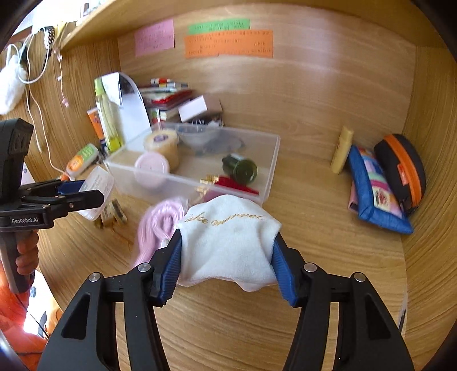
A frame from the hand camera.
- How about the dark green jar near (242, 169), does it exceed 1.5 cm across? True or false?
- true
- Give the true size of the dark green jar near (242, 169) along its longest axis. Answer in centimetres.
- 6.2 cm
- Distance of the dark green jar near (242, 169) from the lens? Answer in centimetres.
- 26.2 cm
